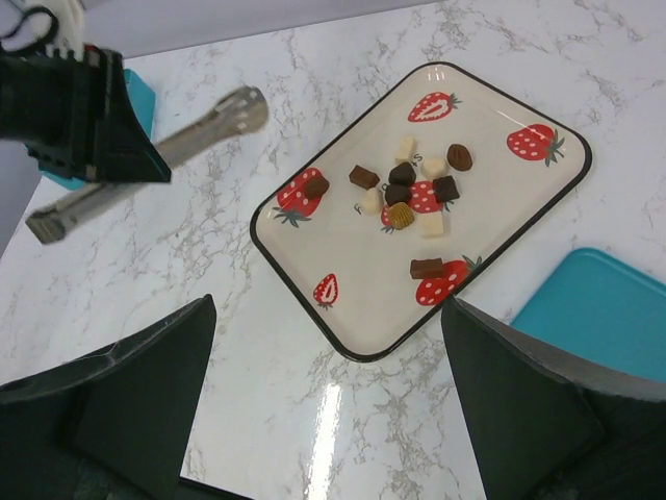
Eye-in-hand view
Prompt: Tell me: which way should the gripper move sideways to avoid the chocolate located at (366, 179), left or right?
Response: Left

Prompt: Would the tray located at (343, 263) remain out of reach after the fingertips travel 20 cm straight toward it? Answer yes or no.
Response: Yes

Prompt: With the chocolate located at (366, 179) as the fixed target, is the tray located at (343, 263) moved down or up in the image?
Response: Up

